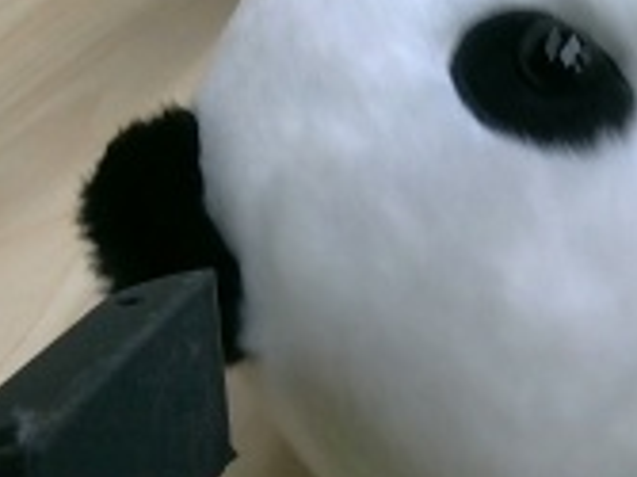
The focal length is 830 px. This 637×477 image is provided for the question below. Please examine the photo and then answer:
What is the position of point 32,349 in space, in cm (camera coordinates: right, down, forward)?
(-5.7, 2.3, 18.4)

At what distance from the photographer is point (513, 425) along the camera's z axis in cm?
9.9

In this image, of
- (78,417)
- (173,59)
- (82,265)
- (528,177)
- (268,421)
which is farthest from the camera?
(173,59)

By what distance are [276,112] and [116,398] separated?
4.0 cm

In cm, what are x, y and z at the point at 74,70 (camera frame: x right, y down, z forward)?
(-6.2, -4.4, 23.3)

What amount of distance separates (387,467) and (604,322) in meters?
0.036

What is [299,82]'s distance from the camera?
0.097 metres

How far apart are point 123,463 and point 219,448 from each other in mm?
17

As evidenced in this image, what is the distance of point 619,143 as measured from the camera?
9.5 cm

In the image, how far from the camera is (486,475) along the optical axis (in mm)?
102

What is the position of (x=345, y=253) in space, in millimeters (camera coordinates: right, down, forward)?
(3, 2, 92)

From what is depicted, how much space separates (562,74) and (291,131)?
32 millimetres

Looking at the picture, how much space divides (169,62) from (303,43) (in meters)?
0.145

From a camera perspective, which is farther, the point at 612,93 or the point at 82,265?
the point at 82,265

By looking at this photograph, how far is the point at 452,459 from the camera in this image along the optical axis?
10.4cm

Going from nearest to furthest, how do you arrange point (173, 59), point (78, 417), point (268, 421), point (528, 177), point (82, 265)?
point (78, 417) → point (528, 177) → point (268, 421) → point (82, 265) → point (173, 59)

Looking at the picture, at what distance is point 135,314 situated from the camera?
7.9 cm

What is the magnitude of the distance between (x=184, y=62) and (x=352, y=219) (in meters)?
0.157

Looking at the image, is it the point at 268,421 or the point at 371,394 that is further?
the point at 268,421

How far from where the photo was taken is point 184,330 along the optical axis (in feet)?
0.264

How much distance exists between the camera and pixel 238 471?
0.169m

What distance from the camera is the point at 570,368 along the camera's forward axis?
96mm

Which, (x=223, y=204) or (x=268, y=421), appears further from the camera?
(x=268, y=421)
